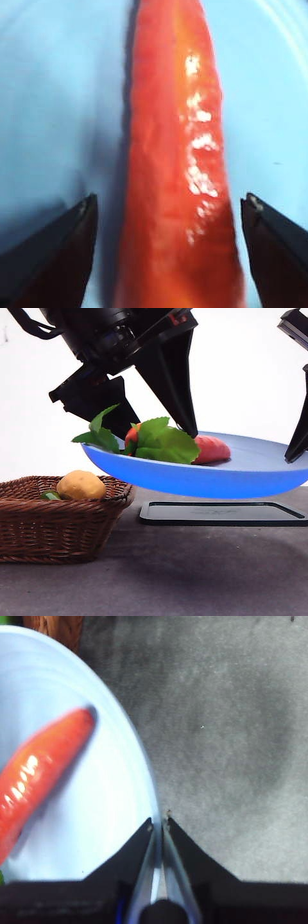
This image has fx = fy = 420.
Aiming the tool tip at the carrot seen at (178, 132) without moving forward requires 0.2 cm right and 2.5 cm up.
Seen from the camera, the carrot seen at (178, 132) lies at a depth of 12.4 cm.
